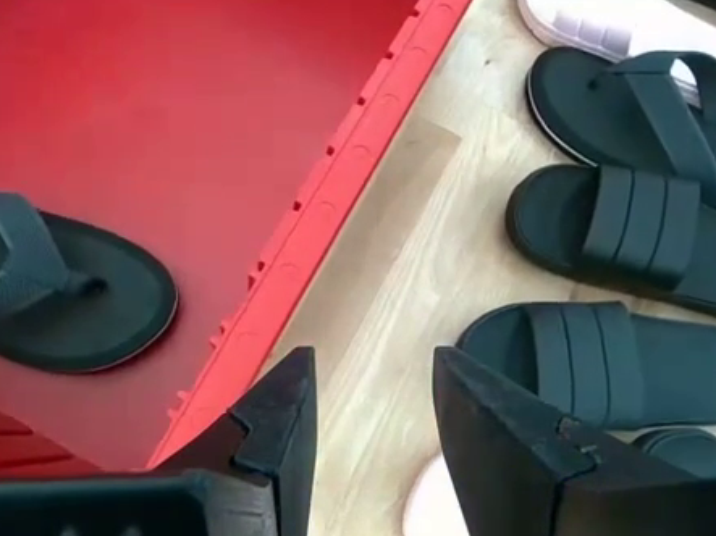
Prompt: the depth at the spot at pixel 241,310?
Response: 20.3 cm

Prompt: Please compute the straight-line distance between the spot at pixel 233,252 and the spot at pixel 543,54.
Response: 34.7 cm

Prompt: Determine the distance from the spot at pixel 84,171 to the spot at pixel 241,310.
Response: 28.9 cm

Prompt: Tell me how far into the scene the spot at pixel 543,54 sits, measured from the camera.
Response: 50.5 cm

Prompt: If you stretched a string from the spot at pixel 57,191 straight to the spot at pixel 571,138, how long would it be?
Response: 43.8 cm

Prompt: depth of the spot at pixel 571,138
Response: 47.4 cm

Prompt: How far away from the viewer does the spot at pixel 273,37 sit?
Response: 47.9 cm

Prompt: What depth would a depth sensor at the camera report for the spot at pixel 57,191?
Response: 40.3 cm

